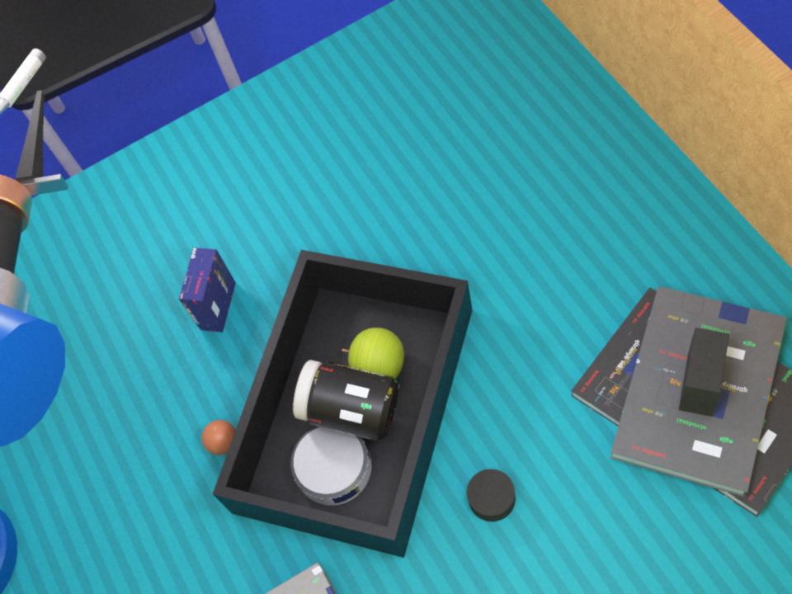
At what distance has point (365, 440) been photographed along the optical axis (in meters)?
1.18

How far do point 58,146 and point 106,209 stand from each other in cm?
80.3

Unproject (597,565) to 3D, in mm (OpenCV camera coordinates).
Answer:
(208, 277, 1081)

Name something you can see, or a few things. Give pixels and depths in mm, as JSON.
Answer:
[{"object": "box", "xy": [207, 289], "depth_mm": 1204}, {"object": "book", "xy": [660, 384], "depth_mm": 1127}]

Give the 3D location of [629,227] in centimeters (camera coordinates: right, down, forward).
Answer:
(28.1, -8.4, 125.6)

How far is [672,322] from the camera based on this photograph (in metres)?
1.16

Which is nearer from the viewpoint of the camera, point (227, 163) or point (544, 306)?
point (544, 306)

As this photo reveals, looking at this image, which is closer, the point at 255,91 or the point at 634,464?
the point at 634,464

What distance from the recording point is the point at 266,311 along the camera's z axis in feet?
4.17

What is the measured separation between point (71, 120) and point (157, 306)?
1.40m

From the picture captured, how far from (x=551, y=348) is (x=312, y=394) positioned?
286 millimetres

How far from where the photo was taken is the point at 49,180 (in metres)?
0.95

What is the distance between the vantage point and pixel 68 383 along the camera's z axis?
1.26 meters

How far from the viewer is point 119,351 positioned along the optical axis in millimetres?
1273

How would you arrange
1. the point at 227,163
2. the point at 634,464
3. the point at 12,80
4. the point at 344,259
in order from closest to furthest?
the point at 12,80 < the point at 634,464 < the point at 344,259 < the point at 227,163

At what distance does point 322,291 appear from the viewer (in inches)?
49.99

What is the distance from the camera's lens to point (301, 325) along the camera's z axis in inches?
48.60

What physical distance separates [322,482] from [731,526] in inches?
16.86
